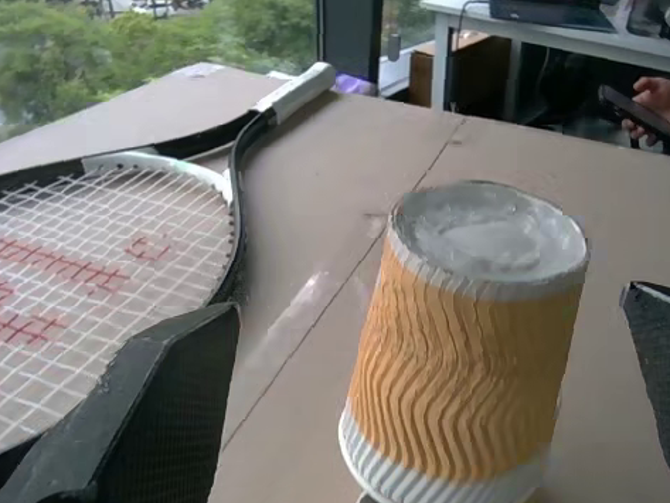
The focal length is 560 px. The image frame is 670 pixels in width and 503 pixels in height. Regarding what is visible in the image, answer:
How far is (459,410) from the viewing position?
143 mm

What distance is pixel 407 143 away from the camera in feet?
1.902

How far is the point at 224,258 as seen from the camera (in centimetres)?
40.1

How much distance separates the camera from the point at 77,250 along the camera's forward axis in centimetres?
40.8

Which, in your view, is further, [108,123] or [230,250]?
[108,123]

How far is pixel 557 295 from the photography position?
136mm

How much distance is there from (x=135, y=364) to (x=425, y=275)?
0.260 feet

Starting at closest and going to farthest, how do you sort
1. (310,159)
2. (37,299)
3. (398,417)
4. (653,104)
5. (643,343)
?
1. (643,343)
2. (398,417)
3. (37,299)
4. (310,159)
5. (653,104)

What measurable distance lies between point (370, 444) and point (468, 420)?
3.2 cm

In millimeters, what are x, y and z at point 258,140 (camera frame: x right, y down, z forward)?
(-76, -111, 579)

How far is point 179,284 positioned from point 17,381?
0.356 feet

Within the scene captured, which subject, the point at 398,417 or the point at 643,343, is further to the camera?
the point at 398,417

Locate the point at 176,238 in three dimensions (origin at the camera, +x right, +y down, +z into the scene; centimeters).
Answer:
(-11.5, -0.9, 42.1)

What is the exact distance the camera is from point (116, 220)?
17.27 inches

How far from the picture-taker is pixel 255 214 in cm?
46.7

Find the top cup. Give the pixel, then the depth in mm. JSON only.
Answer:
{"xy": [468, 346], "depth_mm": 137}

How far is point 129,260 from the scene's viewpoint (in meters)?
0.400

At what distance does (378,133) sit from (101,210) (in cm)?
28.8
